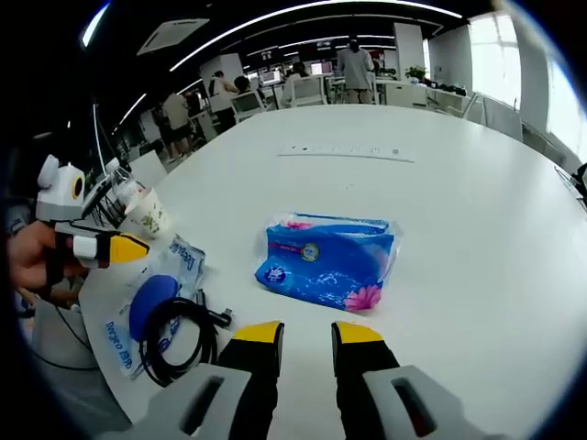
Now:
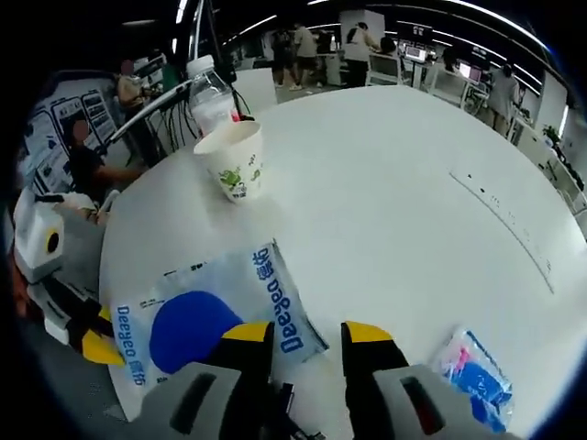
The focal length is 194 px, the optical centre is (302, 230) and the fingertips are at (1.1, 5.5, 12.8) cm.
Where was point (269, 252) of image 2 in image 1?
[175, 240]
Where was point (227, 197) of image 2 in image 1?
[150, 236]
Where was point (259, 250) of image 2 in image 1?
[171, 244]
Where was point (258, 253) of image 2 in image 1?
[171, 245]
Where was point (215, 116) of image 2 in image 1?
[129, 193]
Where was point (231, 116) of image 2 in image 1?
[137, 190]
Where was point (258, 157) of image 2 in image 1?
[157, 203]
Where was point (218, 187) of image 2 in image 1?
[143, 230]
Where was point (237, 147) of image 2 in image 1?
[144, 200]
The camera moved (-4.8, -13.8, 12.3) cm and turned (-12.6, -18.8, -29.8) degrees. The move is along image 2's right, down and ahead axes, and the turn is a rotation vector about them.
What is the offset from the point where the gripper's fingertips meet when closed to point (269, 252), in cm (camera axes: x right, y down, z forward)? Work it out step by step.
Match in image 1: (175, 240)
Lens distortion: too large to triangulate
Depth ≈ 16.3 cm
Right of the camera = (x - centre x) × depth / focal length = (269 - 302) × 16.3 / 194 = -2.8 cm
Down from the camera = (y - centre y) × depth / focal length = (252 - 230) × 16.3 / 194 = 1.8 cm
From the fingertips = (right, down, depth) - fingertips = (-2.8, 1.8, 16.3) - (1.1, 5.5, 12.8) = (-3.9, -3.7, 3.5) cm
If I closed now, would that point be between the fingertips? no
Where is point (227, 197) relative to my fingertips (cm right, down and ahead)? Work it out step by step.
Match in image 1: (150, 236)
Lens distortion: too large to triangulate
Depth ≈ 22.8 cm
Right of the camera ≈ -9.3 cm
Down from the camera ≈ -4.2 cm
From the fingertips = (right, down, depth) - fingertips = (-9.3, -4.2, 22.8) - (1.1, 5.5, 12.8) = (-10.4, -9.7, 10.0) cm
If I closed now, would that point be between the fingertips? no
